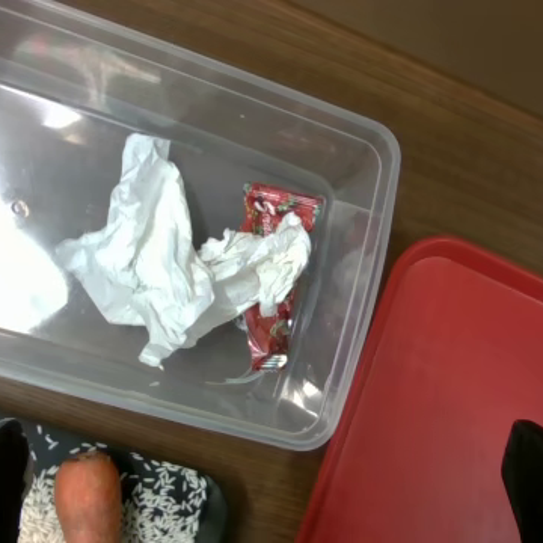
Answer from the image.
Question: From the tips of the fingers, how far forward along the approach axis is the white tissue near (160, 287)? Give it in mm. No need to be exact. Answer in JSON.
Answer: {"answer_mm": 200}

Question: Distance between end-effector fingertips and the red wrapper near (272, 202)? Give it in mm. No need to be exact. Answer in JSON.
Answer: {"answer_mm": 264}

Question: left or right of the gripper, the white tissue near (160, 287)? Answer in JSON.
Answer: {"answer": "left"}

